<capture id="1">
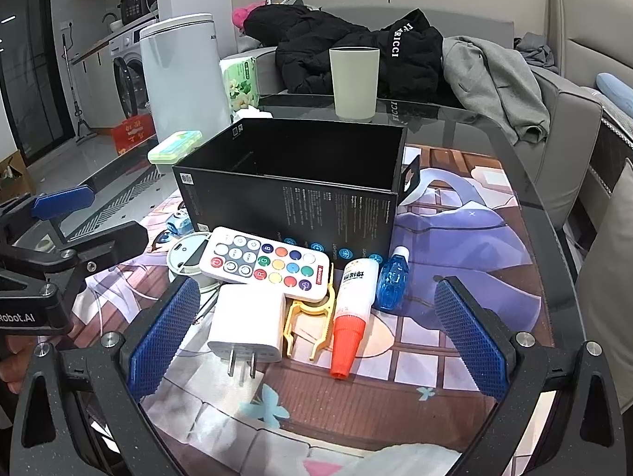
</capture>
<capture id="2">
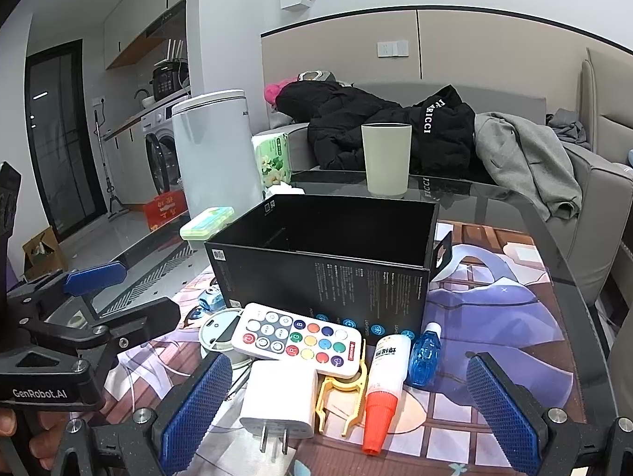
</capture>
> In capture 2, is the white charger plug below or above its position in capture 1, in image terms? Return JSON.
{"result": "below"}
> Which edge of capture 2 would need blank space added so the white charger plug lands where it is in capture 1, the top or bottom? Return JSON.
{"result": "bottom"}
